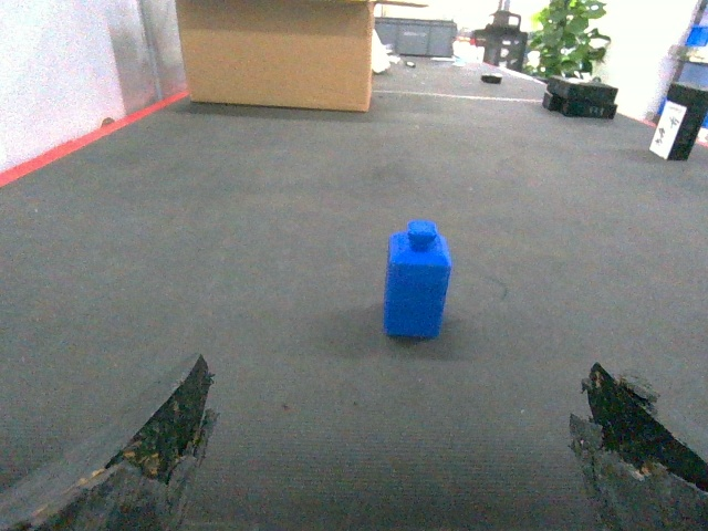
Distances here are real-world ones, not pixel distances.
<question>Judging from the image, how far is point (179, 20) from point (448, 502)?</question>
<answer>46.4 in</answer>
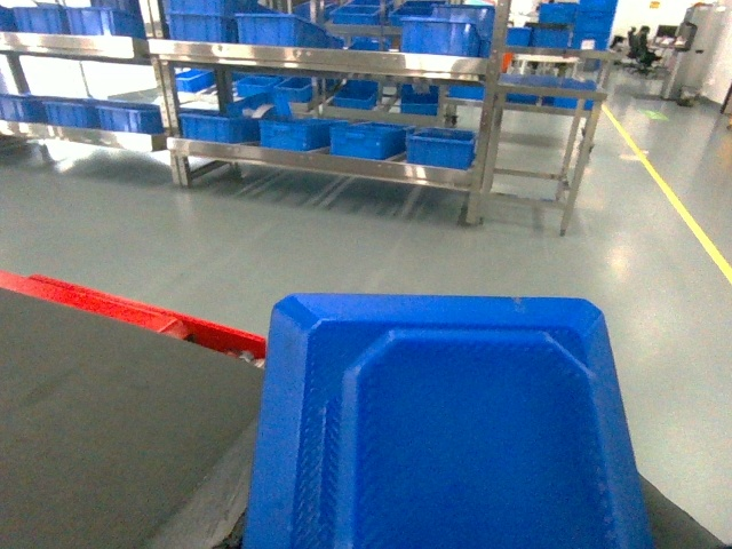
<question>Judging from the image, how far is point (38, 337) from point (172, 351)?</question>
<answer>5.3 in</answer>
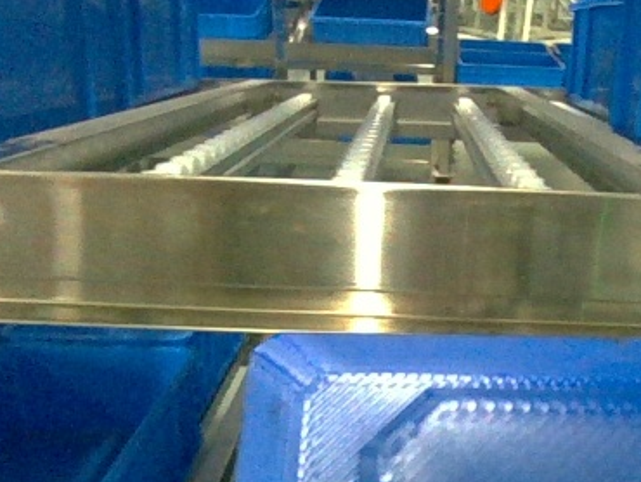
<question>Judging from the image, how far is point (399, 423) from point (52, 23)?</question>
<answer>28.3 in</answer>
